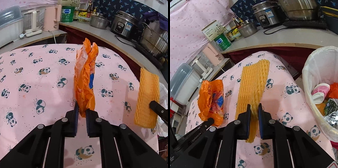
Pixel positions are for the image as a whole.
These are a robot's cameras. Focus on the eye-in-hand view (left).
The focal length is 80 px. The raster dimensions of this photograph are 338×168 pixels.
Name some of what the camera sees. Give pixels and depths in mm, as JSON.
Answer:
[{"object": "panda-print worktop", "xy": [23, 77], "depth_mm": 181}, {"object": "crumpled orange plastic bag", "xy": [86, 82], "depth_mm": 103}]

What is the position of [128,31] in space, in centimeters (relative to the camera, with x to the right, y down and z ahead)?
(39.3, -46.2, 50.2)

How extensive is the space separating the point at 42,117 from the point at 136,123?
0.189 metres

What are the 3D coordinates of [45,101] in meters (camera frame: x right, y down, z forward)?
(-0.085, 0.038, 0.157)

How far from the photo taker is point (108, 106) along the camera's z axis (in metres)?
0.179

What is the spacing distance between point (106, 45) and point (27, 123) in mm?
495

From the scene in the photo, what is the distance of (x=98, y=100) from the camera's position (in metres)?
0.185

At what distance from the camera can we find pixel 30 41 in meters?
0.367

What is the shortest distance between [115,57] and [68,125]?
1.093ft

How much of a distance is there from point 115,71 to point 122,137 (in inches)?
9.58

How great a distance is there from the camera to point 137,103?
0.427 ft

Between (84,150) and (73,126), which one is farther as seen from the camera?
(84,150)

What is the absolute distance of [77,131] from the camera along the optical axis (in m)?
0.133

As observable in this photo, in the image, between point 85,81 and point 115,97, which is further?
point 115,97

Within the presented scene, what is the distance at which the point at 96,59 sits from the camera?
0.288m

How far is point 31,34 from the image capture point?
40.7cm

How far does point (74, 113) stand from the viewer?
0.089m

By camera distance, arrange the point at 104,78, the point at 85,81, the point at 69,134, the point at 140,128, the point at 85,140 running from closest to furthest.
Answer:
1. the point at 69,134
2. the point at 85,81
3. the point at 85,140
4. the point at 140,128
5. the point at 104,78
